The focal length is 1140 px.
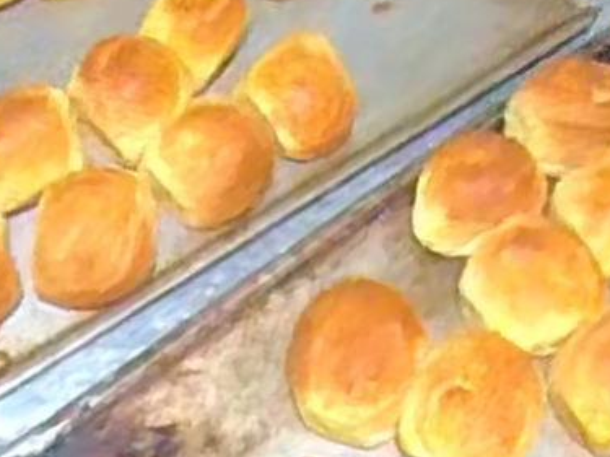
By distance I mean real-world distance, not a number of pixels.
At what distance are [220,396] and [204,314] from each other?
44mm

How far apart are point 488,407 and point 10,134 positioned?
0.906 ft

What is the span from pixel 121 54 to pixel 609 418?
305 mm

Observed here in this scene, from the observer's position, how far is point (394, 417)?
0.55m

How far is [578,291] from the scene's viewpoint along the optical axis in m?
0.58

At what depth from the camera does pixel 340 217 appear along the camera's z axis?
0.61 meters

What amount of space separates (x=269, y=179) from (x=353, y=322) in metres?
0.11

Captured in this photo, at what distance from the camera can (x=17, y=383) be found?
554mm

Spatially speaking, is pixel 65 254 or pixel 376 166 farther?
pixel 376 166

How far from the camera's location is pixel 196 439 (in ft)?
1.81

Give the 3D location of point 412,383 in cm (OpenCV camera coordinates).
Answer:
(5.1, 7.4, 55.1)

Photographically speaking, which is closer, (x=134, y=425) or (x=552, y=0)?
(x=134, y=425)

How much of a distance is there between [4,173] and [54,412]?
12.8cm

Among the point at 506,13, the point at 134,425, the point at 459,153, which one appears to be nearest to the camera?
the point at 134,425

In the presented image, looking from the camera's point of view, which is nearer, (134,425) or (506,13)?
(134,425)

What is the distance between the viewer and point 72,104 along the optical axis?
598mm

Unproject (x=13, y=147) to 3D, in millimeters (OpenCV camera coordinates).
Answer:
(-151, -42, 584)

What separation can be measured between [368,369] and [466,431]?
0.173 feet

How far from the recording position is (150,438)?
0.55m

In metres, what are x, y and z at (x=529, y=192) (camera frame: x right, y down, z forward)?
(0.116, -0.018, 0.607)

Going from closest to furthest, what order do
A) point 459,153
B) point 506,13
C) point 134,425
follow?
1. point 134,425
2. point 459,153
3. point 506,13

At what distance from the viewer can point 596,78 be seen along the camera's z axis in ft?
2.12

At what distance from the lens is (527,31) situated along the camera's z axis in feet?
2.25
